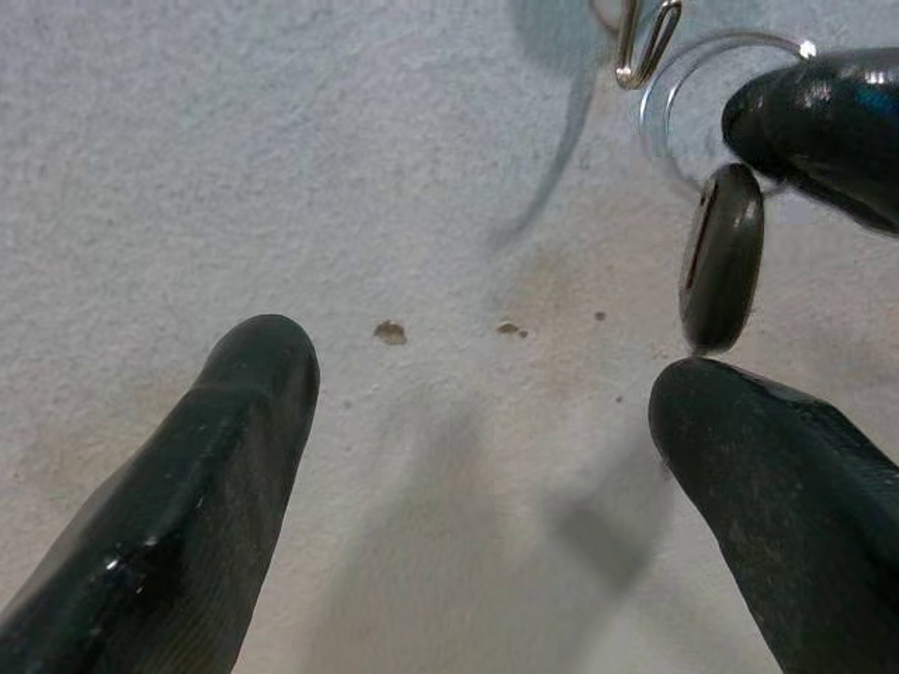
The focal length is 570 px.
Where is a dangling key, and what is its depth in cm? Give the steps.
Pixel: (722, 260)
Opposite edges: (685, 253), (759, 266)
Size in the image = √((759 - 685)² + (266 - 253)²) = 75 px
True size ≈ 1.5 cm
Depth = focal length · true size / size in the image = 570 · 1.5 / 75 = 11.4 cm
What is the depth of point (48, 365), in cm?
14.1
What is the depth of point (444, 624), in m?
0.229
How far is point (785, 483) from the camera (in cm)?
6.9
